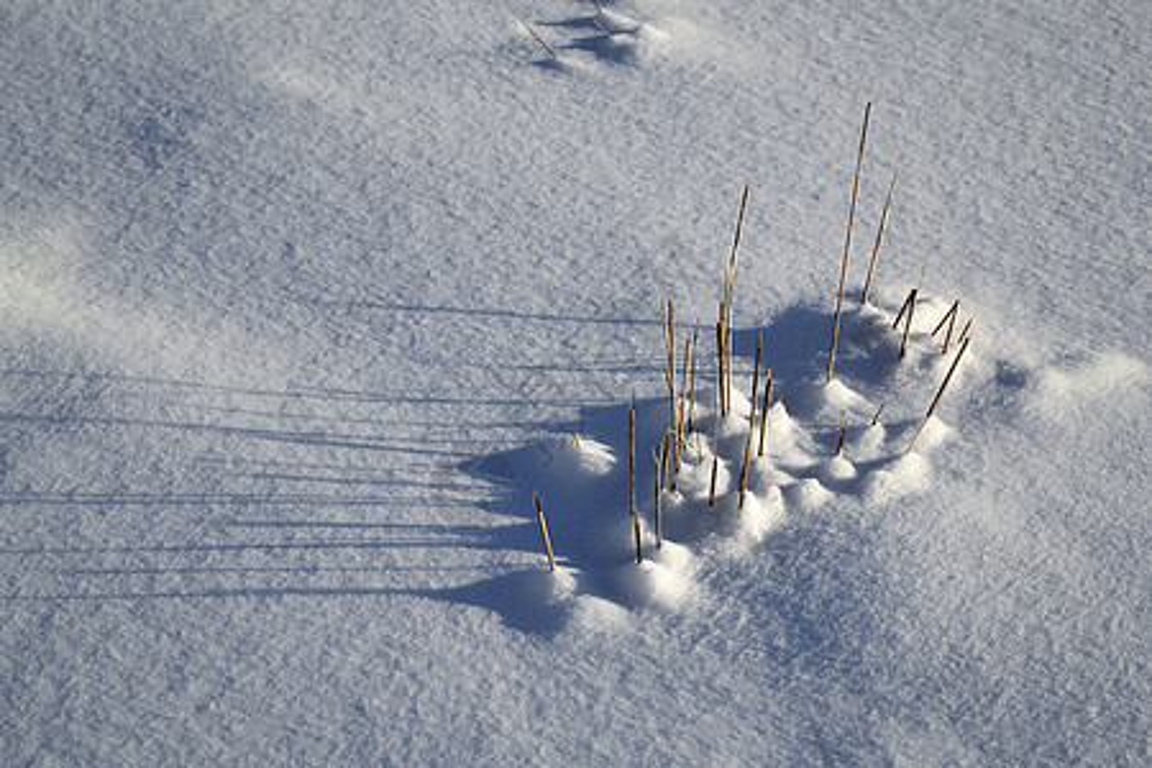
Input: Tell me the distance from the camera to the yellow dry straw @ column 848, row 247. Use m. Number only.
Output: 1.50
